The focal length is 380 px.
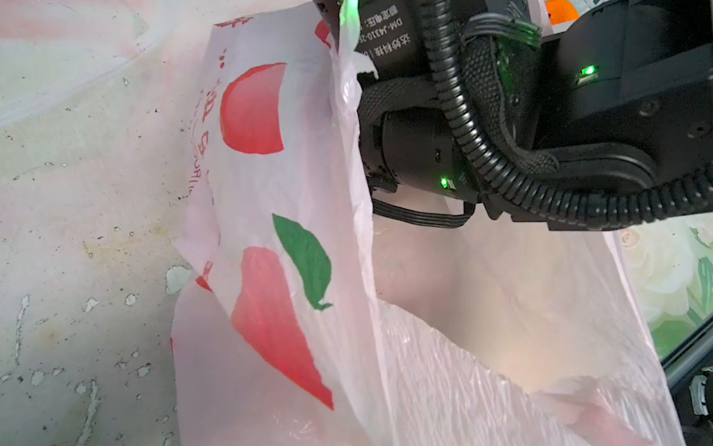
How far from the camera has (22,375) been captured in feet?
0.848

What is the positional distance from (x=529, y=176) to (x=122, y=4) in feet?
1.330

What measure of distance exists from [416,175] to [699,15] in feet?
0.360

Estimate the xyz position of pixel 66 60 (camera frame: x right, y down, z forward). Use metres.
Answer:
(-0.232, -0.123, 0.351)

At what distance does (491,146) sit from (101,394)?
27.5cm

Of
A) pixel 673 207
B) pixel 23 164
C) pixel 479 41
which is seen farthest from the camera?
pixel 23 164

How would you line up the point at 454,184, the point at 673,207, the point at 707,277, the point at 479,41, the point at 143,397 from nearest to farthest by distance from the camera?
the point at 673,207 → the point at 479,41 → the point at 454,184 → the point at 143,397 → the point at 707,277

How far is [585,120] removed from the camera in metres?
0.123

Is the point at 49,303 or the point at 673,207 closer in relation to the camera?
the point at 673,207

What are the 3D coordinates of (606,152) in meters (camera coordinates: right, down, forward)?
(0.083, -0.022, 0.117)

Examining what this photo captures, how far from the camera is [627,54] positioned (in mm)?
124

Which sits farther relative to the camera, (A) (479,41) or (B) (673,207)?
(A) (479,41)

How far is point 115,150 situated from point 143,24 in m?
0.125

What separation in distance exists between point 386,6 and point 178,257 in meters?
0.234

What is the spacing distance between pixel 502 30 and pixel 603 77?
3.8 cm

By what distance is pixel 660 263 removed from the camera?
1.247 feet

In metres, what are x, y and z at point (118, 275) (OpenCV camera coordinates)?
(-0.164, 0.036, 0.289)

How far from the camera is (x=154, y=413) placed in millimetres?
258

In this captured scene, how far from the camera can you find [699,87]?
0.335 feet

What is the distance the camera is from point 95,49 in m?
0.360

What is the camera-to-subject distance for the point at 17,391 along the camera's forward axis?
255 millimetres

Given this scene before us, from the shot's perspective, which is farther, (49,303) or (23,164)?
(23,164)

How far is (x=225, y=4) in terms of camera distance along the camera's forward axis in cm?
40.6
